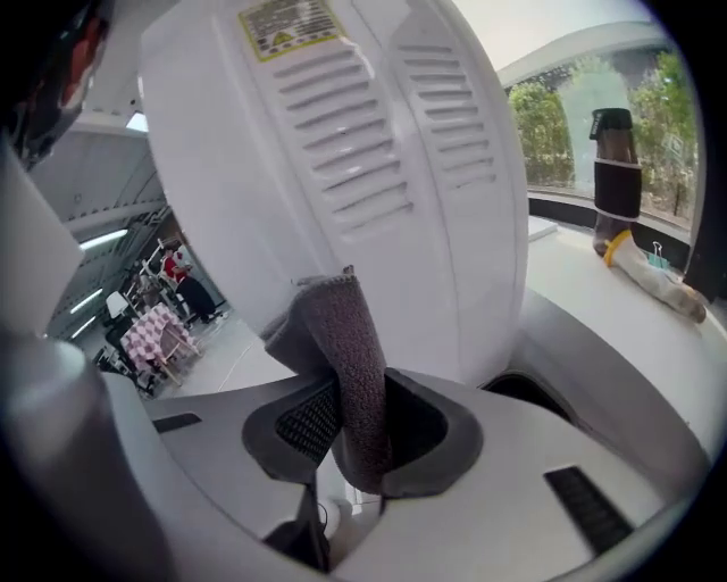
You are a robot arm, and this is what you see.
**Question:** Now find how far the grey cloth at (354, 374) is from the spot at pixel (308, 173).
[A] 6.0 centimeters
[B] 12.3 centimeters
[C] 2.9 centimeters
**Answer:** [B]

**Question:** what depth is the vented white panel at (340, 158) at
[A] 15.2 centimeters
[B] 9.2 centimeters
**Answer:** [B]

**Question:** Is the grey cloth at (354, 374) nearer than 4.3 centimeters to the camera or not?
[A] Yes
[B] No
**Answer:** [B]

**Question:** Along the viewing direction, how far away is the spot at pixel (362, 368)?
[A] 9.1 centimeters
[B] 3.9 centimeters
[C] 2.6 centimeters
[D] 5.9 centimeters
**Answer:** [A]

